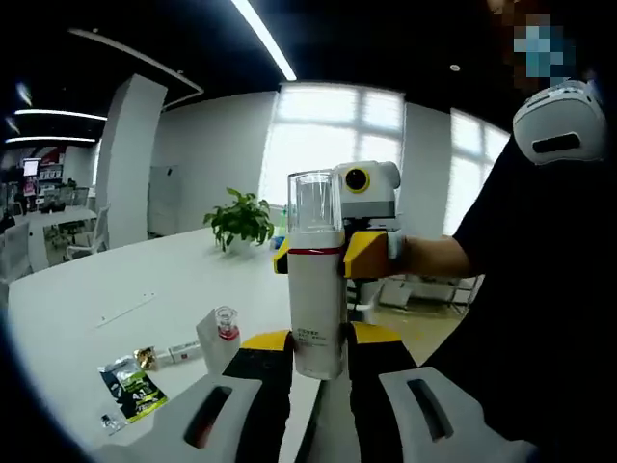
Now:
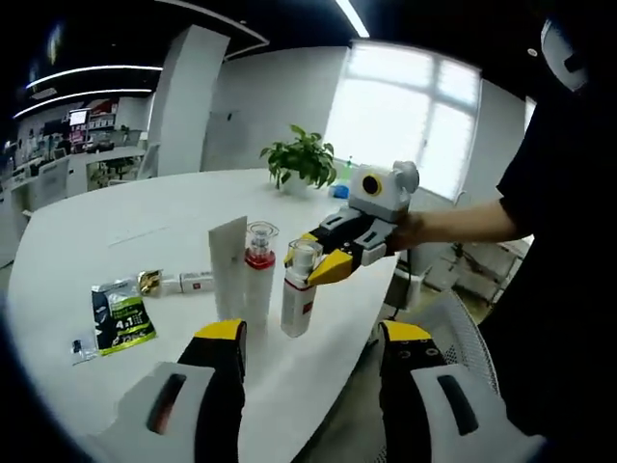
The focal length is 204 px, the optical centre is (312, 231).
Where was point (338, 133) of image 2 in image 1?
[273, 179]
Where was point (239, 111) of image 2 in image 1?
[178, 165]
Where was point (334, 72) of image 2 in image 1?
[264, 119]
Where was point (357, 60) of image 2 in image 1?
[285, 104]
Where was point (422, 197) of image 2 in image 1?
hidden
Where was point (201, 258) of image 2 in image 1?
[180, 331]
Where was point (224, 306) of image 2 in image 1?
[213, 368]
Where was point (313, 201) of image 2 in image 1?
[258, 256]
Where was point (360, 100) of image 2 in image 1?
[290, 144]
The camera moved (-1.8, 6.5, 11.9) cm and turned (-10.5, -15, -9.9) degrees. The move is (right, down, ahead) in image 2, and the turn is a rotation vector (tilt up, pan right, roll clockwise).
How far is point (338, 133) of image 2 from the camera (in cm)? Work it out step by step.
Same point in image 1: (273, 179)
Lens distortion: too large to triangulate
Depth ≈ 235.1 cm
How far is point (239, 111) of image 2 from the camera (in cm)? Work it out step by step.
Same point in image 1: (178, 165)
Lens distortion: too large to triangulate
Depth ≈ 287.6 cm
